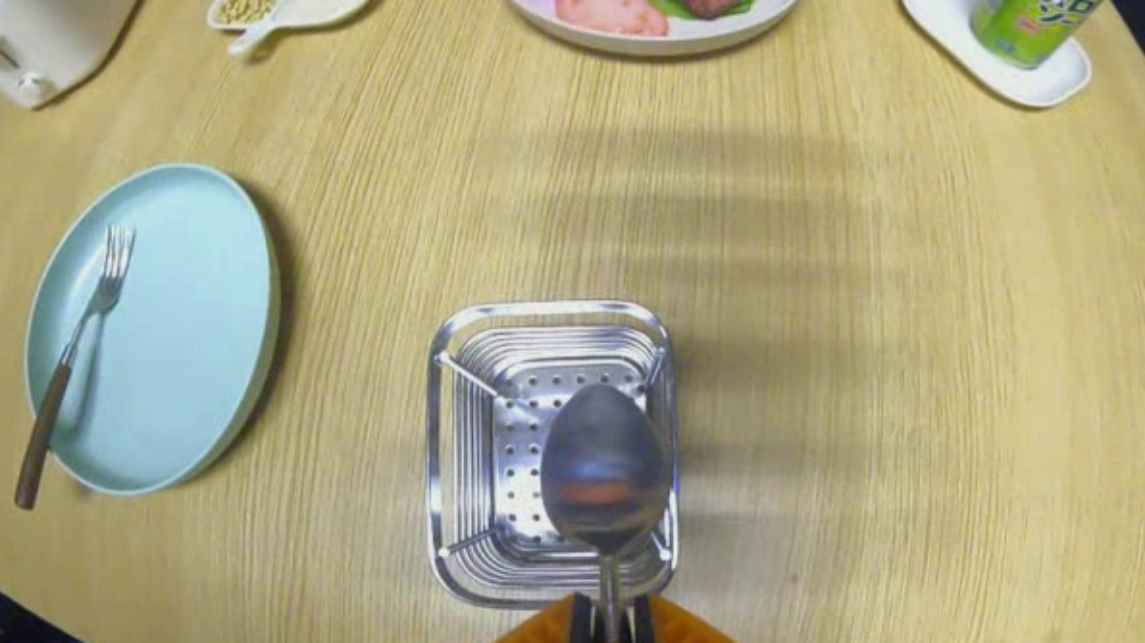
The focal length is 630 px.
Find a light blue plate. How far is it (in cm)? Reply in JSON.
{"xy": [176, 355], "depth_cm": 29.7}
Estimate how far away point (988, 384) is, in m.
0.29
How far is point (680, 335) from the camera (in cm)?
29.9
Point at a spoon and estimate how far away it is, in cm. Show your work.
Position in the image: (603, 484)
Edges: (543, 501), (655, 523)
Span in the image = √((655 - 543)² + (523 - 501)²) = 114 px
Physical span ≈ 2.8 cm
Depth = focal length · physical span / span in the image = 630 · 2.8 / 114 = 15.5 cm
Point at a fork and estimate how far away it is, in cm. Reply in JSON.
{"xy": [124, 233], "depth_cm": 31.0}
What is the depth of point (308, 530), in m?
0.28
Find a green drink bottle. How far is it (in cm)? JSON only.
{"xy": [1038, 22], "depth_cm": 27.7}
